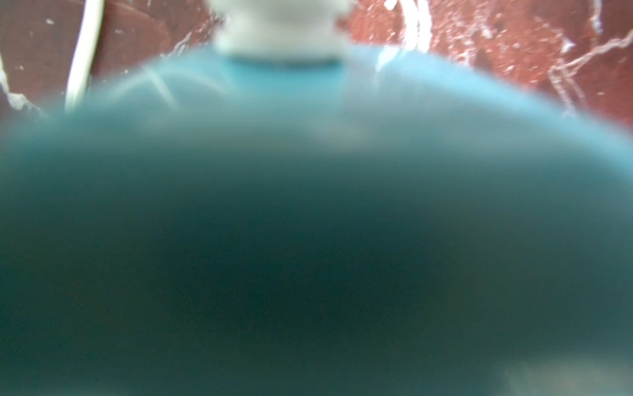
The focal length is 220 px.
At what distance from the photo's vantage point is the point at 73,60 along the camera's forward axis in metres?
0.138

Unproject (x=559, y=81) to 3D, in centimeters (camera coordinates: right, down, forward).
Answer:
(14.8, -6.5, 13.4)

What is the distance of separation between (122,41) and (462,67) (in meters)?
0.209

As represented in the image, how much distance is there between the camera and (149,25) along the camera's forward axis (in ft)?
0.447

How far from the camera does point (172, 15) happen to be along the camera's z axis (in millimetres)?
136

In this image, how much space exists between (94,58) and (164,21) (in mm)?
49

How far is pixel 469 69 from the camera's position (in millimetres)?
135

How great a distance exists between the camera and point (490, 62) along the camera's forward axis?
0.134 meters

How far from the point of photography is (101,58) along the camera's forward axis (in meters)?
0.138

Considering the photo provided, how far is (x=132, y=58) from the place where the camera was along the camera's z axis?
5.40 inches

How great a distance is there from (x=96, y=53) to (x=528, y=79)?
0.266 meters

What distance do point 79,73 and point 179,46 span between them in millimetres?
64

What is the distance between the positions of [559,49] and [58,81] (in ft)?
1.012

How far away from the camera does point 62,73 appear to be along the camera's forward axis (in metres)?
0.138

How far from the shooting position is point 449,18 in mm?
133

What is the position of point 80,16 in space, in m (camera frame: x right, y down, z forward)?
(-0.145, -0.104, 0.136)

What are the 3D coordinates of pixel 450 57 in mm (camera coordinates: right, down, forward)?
(81, -79, 134)

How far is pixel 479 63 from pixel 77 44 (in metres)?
0.247
